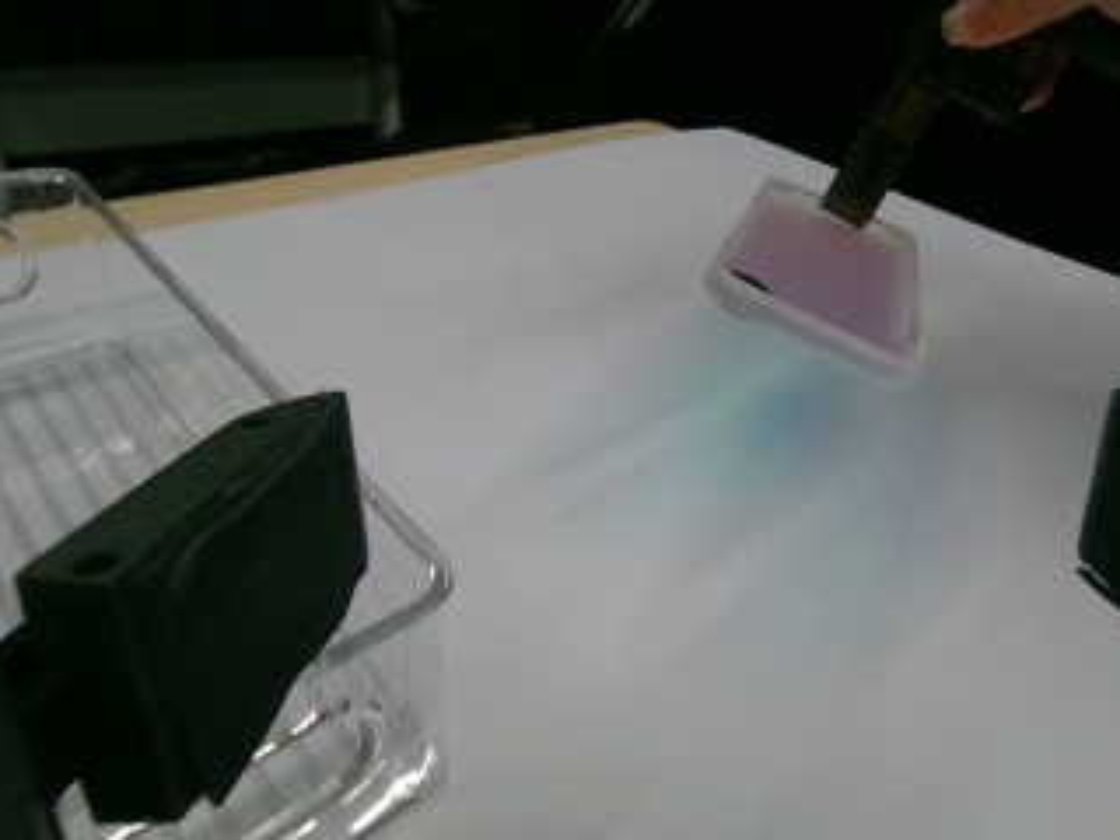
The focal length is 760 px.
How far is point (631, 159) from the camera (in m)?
0.607
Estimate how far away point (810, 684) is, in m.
0.236
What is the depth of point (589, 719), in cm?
21.5
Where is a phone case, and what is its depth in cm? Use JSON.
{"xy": [813, 274], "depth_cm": 28.5}
